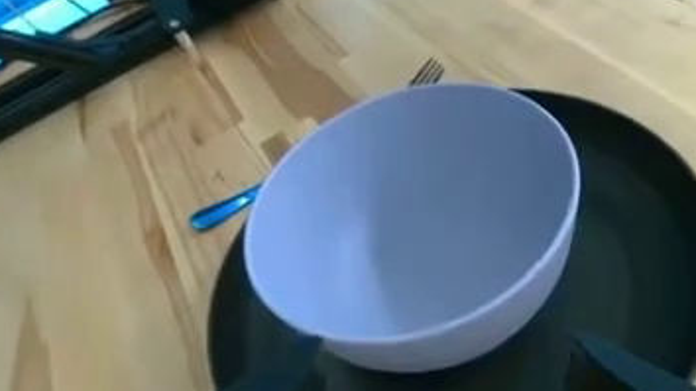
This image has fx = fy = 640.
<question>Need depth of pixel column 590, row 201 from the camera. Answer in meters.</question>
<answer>Roughly 0.339 m.</answer>
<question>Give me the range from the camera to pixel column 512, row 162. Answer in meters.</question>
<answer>I'd estimate 0.315 m.</answer>
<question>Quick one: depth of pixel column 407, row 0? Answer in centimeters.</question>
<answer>Somewhere near 58.0 cm.</answer>
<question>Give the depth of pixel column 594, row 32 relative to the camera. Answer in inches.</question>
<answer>The camera is 18.1 in from pixel column 594, row 32.</answer>
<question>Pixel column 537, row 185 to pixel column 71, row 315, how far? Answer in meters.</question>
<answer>About 0.321 m.</answer>
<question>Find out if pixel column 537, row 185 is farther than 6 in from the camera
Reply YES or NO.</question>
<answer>YES</answer>
